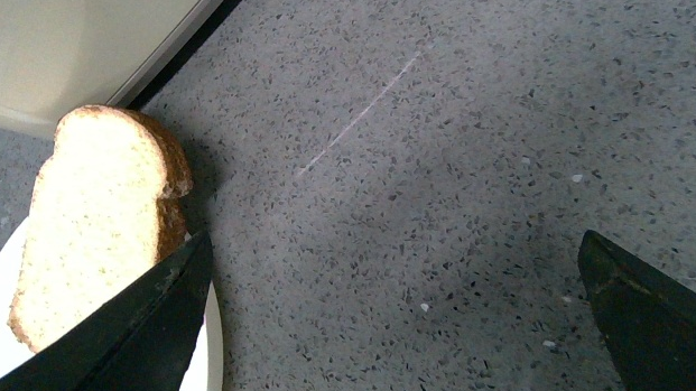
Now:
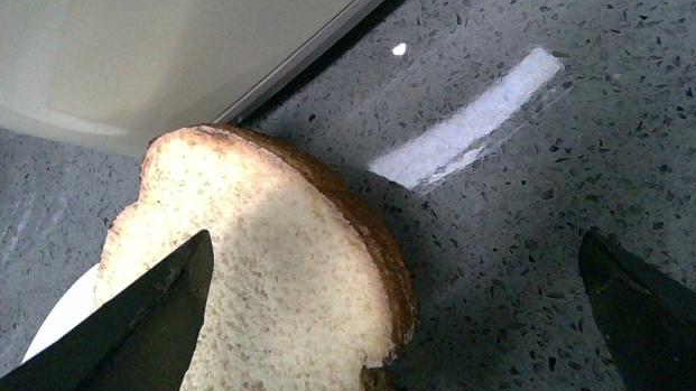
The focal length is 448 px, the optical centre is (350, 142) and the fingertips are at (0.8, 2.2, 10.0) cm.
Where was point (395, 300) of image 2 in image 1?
[170, 164]
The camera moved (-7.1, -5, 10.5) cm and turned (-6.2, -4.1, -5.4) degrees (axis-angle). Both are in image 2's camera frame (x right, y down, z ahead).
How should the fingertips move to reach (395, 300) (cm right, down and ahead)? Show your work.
In image 1: (170, 164)
Lens distortion: small
Without the rotation = (170, 164) rotated by (6.2, 4.1, 5.4) degrees = (207, 100)
Shift in y = 100 − 300 = -200 px
Pixels from centre = 100 − 142 = -42 px
Depth = (focal length × move down − pixels from centre × move ahead) ÷ shift = (448 × (-5) − (-42) × 10.5) ÷ (-200) = (-2240 − (-441)) ÷ (-200) = -1799 ÷ (-200) = 9.0 cm
Right of the camera = (x − centre x) × depth ÷ focal length = (395 − 350) × 9.0 ÷ 448 = 0.9 cm
Down from the camera = (y − centre y) × depth ÷ focal length = (300 − 142) × 9.0 ÷ 448 = 3.2 cm
From the fingertips = (right, down, depth) − fingertips = (0.9, 3.2, 9.0) − (0.8, 2.2, 10.0) = (0.1, 1.0, -1.0) cm
Between the fingers? yes
